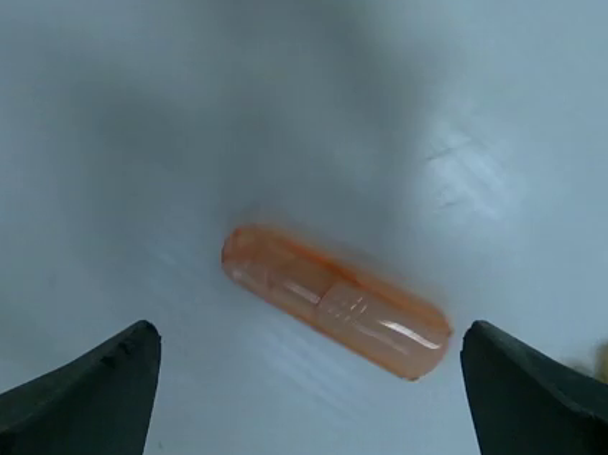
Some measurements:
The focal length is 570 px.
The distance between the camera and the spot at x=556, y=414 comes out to 8.9 cm.
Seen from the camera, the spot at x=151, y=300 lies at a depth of 20.1 cm.
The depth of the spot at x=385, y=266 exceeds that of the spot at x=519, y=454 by 9.0 cm.
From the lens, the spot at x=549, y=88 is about 17.5 cm away.
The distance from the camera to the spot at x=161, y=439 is 22.2 cm.
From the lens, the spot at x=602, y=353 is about 20.5 cm away.
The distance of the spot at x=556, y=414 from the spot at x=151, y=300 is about 14.7 cm.
